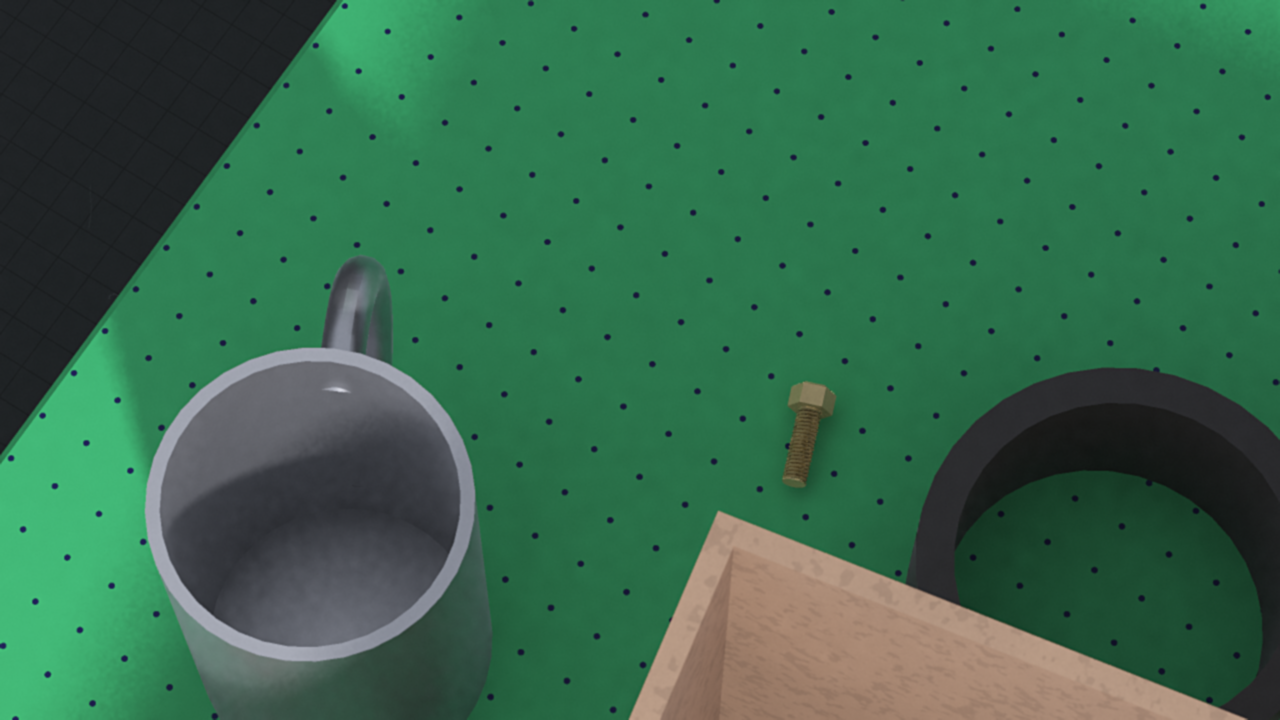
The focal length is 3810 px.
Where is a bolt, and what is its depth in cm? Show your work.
Location: (805, 428)
Edges: (793, 486), (815, 383)
Size in pixels = sqrt((815 - 793)^2 + (486 - 383)^2) = 105 px
Actual size ≈ 2.6 cm
Depth = focal length * actual size / size in pixels = 3810 * 2.6 / 105 = 94.3 cm
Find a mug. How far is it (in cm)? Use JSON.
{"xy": [324, 531], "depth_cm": 89.3}
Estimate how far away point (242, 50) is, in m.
1.82
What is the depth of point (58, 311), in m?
1.78
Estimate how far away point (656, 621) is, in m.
0.89
